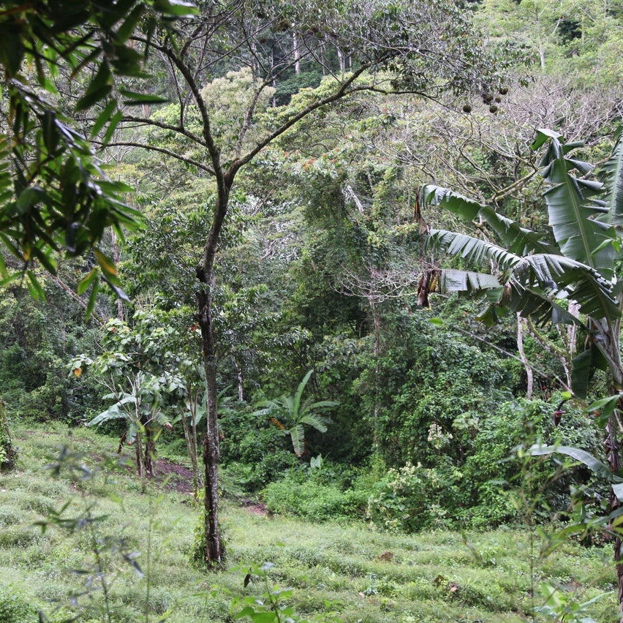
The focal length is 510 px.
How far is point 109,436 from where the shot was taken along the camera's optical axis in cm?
1229

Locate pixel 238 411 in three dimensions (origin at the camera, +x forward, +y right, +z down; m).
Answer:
(11.82, -1.71, 2.32)

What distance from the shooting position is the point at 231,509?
28.7ft

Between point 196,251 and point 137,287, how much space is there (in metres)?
0.86

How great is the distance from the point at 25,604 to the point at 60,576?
1322 millimetres

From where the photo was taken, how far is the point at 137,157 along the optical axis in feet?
53.4

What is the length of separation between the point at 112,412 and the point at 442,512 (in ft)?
19.4

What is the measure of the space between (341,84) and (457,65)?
51.4 inches

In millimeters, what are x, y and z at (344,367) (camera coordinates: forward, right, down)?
(11098, 723, 1219)

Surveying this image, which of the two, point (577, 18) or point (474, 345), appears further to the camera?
point (577, 18)

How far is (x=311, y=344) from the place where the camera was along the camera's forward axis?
36.7 ft

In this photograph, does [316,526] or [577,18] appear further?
[577,18]

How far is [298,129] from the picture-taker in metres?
10.3

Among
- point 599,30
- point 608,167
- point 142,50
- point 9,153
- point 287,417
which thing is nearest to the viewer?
point 9,153

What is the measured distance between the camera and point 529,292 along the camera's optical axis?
11.4 ft

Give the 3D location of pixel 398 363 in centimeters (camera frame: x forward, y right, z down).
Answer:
(994, 169, 102)

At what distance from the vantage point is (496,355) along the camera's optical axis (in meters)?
9.93

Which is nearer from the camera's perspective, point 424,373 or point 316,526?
point 316,526

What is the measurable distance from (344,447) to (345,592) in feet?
20.8

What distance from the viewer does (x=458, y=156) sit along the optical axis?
924 centimetres

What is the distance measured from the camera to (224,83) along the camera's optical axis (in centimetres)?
1424

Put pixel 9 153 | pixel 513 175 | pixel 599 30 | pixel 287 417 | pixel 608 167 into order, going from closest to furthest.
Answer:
pixel 9 153 → pixel 608 167 → pixel 513 175 → pixel 287 417 → pixel 599 30

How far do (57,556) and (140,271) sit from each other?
9.94 ft
